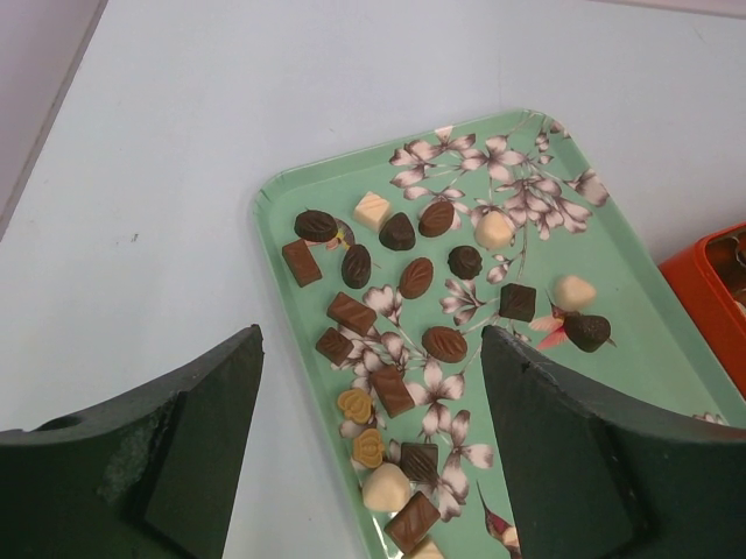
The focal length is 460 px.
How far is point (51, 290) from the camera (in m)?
0.35
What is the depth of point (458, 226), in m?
0.40
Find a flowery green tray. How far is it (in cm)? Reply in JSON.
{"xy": [514, 163], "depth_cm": 43.4}
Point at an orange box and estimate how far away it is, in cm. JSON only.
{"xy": [697, 285], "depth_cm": 35.6}
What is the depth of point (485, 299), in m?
0.38
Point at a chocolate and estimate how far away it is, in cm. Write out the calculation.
Location: (298, 259)
Edges: (291, 243), (311, 282)
Span in the image = √((311 - 291)² + (282 - 243)²) = 44 px
Physical span ≈ 3.6 cm
Distance = focal length × physical span / span in the image = 460 × 3.6 / 44 = 37.6 cm
